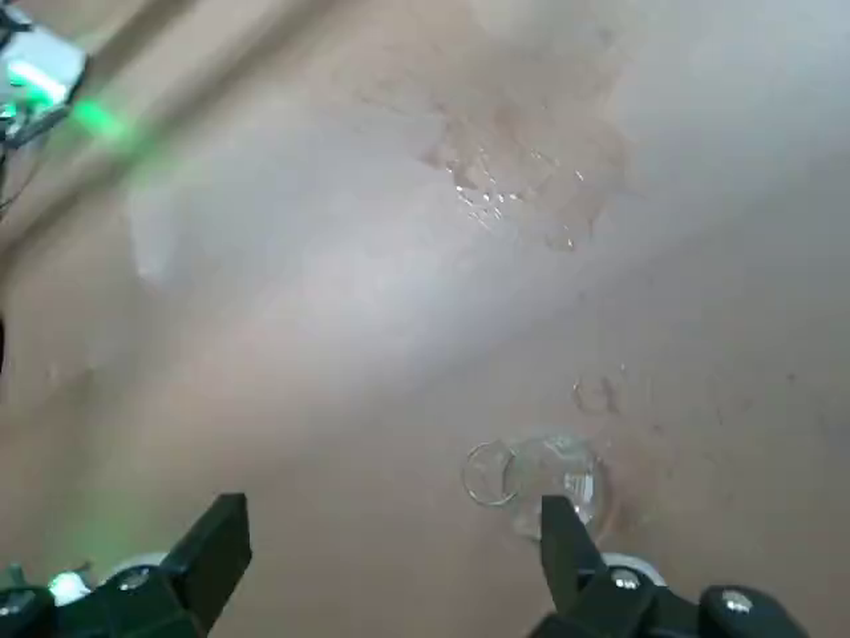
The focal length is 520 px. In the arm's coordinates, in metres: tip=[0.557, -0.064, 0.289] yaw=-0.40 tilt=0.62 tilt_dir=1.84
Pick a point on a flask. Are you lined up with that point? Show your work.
Flask: pixel (543, 479)
Where the gripper would land if lowered vertically: (568, 507)
Offset right in the picture ≈ -0.017 m
Offset up in the picture ≈ 0.022 m
Picture right, in the arm's axes = (cos(yaw), sin(yaw)) = (cos(-0.40), sin(-0.40)) = (0.921, -0.389)
Picture up, in the arm's axes = (-sin(yaw), cos(yaw)) = (0.389, 0.921)
Move = offset right × picture right + offset up × picture up = -0.017 × (0.921, -0.389) + 0.022 × (0.389, 0.921) = (-0.007, 0.027) m
Target = tip + move = (0.557, -0.064) + (-0.007, 0.027) = (0.550, -0.037) m
Distance to move = √((-0.007)² + 0.027²) = 0.028 m
Lined up (within 0.02 m)? 0.028 ≥ 0.02, so no
